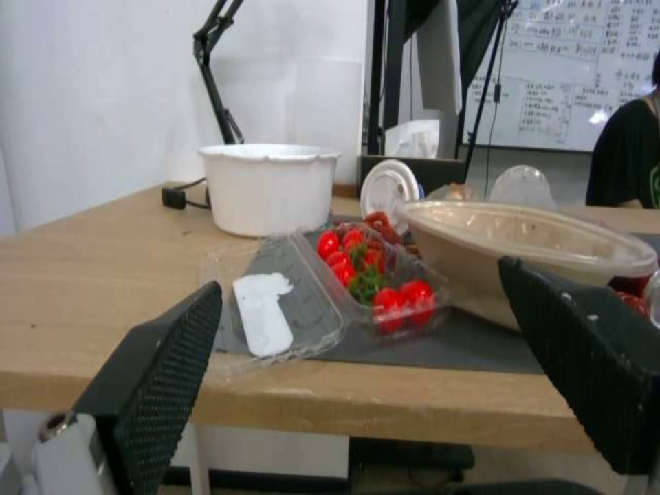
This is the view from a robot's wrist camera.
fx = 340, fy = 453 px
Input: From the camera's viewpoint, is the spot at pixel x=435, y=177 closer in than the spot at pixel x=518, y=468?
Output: Yes.
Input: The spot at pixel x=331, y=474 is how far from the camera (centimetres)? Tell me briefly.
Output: 100.9 centimeters, roughly.
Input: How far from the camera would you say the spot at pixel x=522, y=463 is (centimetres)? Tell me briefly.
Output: About 115.9 centimeters from the camera.
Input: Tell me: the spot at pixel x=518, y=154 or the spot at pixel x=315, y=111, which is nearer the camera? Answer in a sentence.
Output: That's the spot at pixel x=315, y=111.
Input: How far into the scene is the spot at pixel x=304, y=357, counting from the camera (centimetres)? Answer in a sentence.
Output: The camera is 23.6 centimeters from the spot at pixel x=304, y=357.
